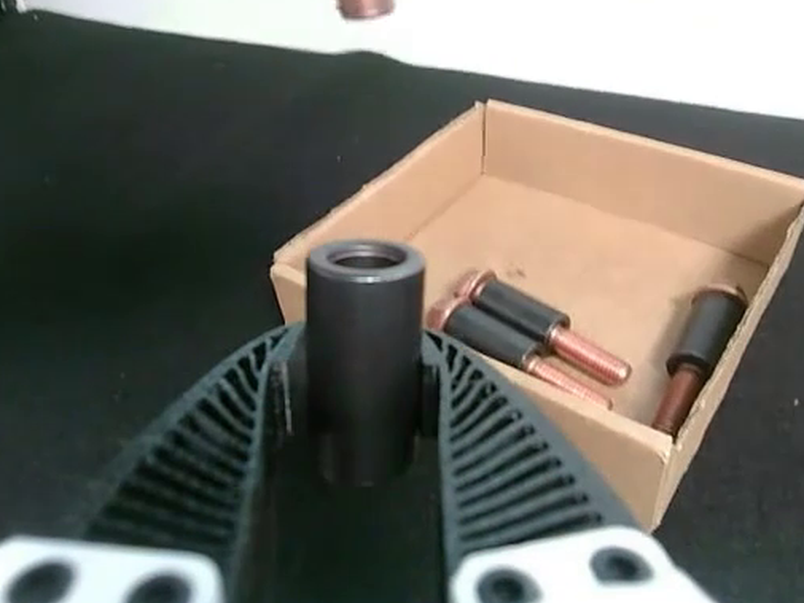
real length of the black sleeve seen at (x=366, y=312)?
Measured along its longest side, the black sleeve seen at (x=366, y=312) is about 0.042 metres.
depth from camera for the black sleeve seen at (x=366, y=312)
The black sleeve seen at (x=366, y=312) has a depth from the camera of 0.115 metres.
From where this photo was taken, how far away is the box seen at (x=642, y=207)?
In camera coordinates, the box seen at (x=642, y=207) has a depth of 0.332 metres.
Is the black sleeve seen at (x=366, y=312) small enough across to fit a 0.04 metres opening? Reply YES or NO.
YES
